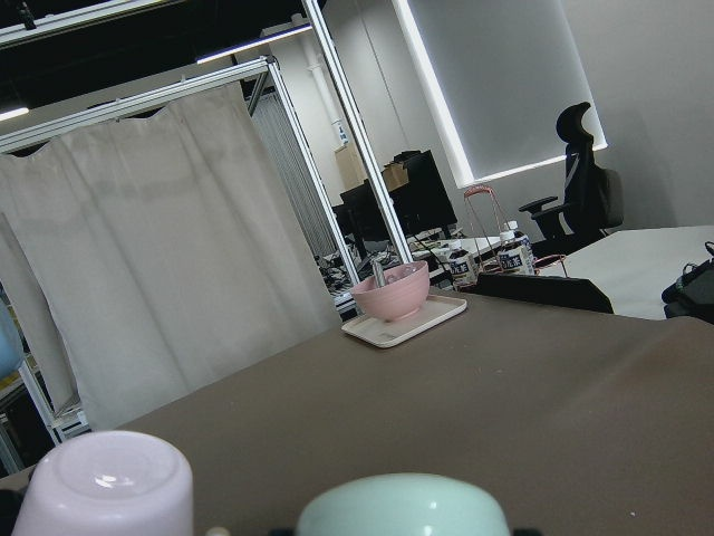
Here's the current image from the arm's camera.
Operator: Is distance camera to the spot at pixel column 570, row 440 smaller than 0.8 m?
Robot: yes
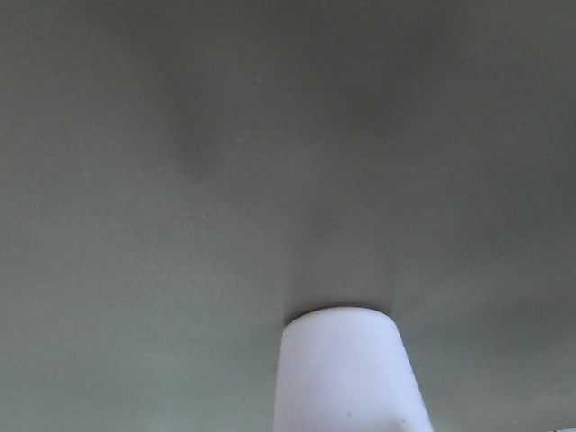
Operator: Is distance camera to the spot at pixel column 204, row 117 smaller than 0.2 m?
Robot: yes
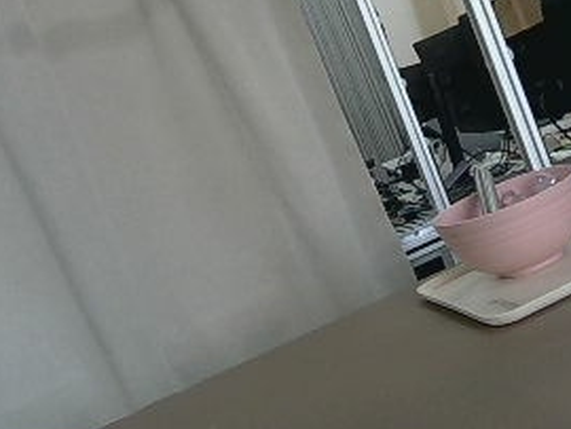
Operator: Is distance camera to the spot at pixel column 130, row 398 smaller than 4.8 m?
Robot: yes
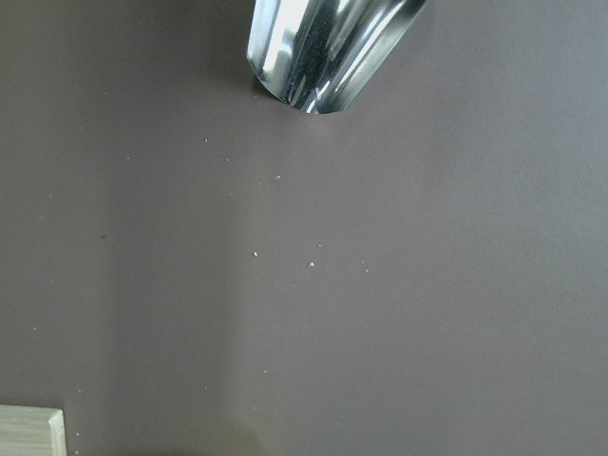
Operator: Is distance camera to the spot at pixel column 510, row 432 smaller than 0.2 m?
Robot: no
